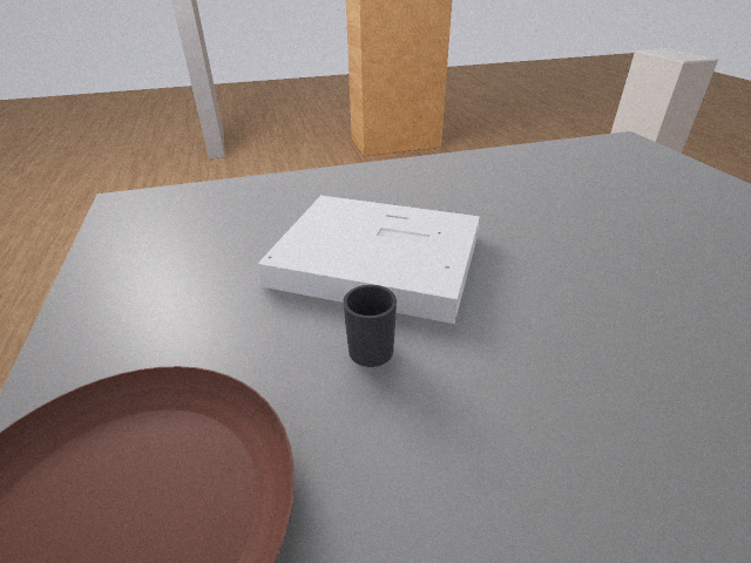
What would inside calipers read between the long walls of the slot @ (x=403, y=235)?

approximately 0.02 m

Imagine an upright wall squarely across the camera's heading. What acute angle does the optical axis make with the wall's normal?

approximately 36°

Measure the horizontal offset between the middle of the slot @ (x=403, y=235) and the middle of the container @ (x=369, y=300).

approximately 0.16 m

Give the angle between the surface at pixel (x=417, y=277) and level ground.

approximately 0°

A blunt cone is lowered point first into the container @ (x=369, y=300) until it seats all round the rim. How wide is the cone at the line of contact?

approximately 0.04 m

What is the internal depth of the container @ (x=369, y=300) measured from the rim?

approximately 0.05 m

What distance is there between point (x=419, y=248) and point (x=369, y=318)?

approximately 0.16 m

